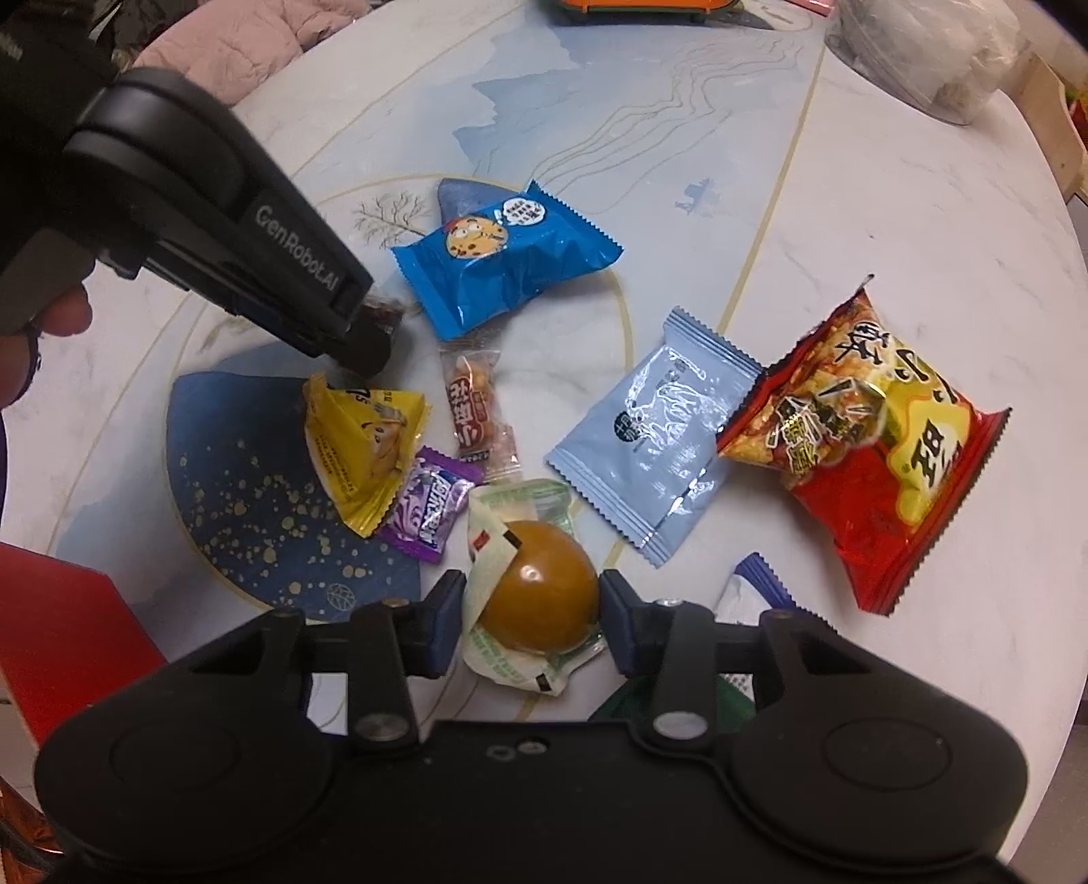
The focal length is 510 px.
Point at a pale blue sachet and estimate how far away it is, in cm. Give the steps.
Position in the image: (657, 436)
Endpoints: (615, 386), (724, 481)
Apparent size = sqrt((724 - 615)**2 + (481 - 386)**2) = 145 px
True size ~ 5.5 cm
Depth = focal length * true size / apparent size = 510 * 5.5 / 145 = 19.3 cm
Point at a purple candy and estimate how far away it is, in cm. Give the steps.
Position in the image: (428, 504)
Endpoints: (406, 553), (455, 458)
Apparent size = sqrt((455 - 406)**2 + (553 - 458)**2) = 107 px
True size ~ 4.2 cm
Depth = focal length * true size / apparent size = 510 * 4.2 / 107 = 20.0 cm
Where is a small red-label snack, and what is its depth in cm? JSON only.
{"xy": [475, 409], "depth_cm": 19.7}
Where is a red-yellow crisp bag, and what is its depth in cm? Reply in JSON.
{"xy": [871, 443], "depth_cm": 13.8}
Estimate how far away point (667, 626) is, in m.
0.098
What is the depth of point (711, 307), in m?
0.220
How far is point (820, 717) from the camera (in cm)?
5.3
